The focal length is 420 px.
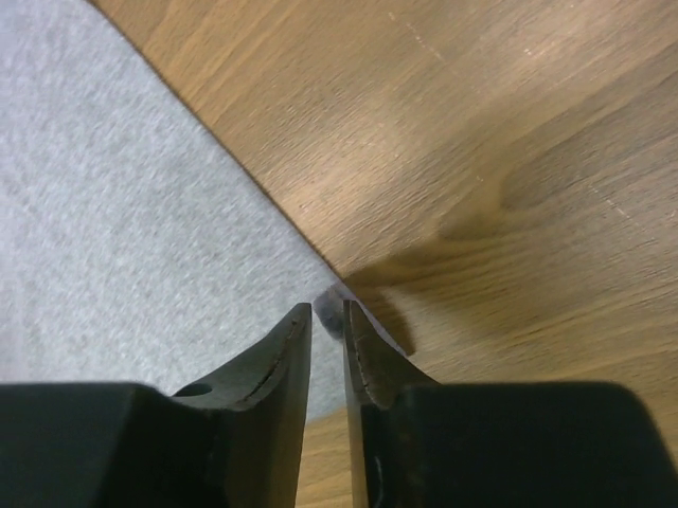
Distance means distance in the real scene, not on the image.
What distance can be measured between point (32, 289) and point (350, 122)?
0.224m

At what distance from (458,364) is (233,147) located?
0.123 metres

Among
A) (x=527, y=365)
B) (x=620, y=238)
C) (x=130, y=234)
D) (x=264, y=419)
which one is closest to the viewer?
(x=264, y=419)

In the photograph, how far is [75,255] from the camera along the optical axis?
0.224 metres

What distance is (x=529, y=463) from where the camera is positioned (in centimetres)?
3.0

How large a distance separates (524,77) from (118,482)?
137 millimetres

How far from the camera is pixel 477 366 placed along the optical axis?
0.158 m

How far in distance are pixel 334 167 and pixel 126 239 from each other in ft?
0.387

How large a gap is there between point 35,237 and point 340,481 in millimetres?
212

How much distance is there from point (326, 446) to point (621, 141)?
6.76 inches

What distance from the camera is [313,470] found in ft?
0.682

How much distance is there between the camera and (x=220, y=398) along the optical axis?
68 mm

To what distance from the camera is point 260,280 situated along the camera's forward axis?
0.599 feet

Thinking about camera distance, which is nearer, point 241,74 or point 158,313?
point 241,74

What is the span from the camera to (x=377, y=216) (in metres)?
0.154

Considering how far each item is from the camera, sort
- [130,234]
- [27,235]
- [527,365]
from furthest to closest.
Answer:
[27,235] → [130,234] → [527,365]

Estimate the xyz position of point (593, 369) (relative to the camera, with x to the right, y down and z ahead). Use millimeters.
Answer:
(87, 39, 142)

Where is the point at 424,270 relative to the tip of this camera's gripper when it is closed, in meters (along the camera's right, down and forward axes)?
(0.036, -0.014, 0.005)

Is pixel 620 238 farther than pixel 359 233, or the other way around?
pixel 359 233

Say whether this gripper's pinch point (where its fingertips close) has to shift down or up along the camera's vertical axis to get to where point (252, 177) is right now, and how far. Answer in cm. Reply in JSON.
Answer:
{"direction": "up", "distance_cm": 5.2}

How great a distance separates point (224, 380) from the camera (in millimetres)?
80

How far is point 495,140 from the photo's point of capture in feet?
0.433

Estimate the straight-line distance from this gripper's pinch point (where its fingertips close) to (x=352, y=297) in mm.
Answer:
22

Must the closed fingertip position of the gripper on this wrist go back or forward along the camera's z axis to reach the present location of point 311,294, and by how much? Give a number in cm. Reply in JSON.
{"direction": "forward", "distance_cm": 2.6}

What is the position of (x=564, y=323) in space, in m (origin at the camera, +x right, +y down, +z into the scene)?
(0.076, 0.023, 0.141)

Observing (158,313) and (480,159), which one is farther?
(158,313)

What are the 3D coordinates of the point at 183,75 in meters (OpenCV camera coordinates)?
(-0.063, -0.073, 0.167)
